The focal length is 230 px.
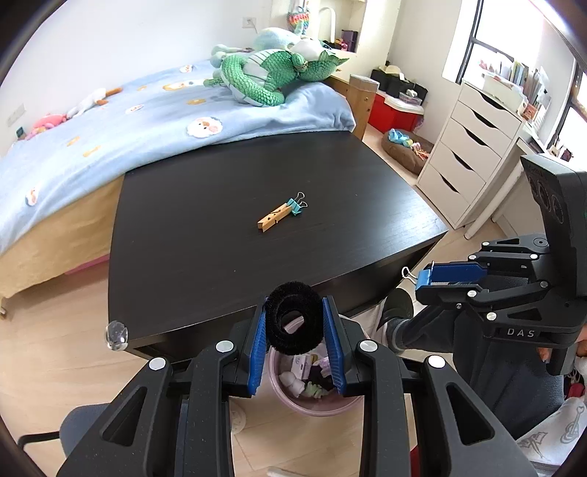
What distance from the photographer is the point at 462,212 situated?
89.3 centimetres

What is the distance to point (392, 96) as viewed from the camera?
127.7cm

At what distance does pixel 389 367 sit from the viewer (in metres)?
0.062

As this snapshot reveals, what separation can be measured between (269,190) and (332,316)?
312mm

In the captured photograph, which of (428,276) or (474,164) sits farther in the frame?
(474,164)

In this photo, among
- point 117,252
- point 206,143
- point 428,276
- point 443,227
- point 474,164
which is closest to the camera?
point 428,276

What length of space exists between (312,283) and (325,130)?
0.454m

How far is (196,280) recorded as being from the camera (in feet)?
0.865

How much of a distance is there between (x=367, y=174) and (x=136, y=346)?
1.657 ft

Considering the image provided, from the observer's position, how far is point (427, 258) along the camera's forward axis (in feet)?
2.727

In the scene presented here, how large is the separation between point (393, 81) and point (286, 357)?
70.41 inches

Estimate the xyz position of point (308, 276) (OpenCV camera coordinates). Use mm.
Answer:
(15, 36, 286)

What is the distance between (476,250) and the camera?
2.978ft

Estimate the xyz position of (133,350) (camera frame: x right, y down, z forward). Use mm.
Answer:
(-224, 139, 227)

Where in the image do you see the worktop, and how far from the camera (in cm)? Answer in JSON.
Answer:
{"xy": [228, 206], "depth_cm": 34.4}

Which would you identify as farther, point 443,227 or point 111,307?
point 443,227

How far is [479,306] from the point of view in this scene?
11.2 centimetres

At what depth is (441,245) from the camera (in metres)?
0.889
